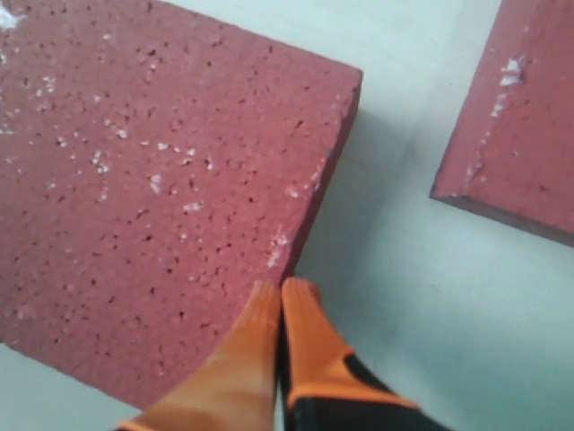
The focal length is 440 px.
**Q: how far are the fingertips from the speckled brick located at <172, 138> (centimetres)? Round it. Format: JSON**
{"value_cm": 6}

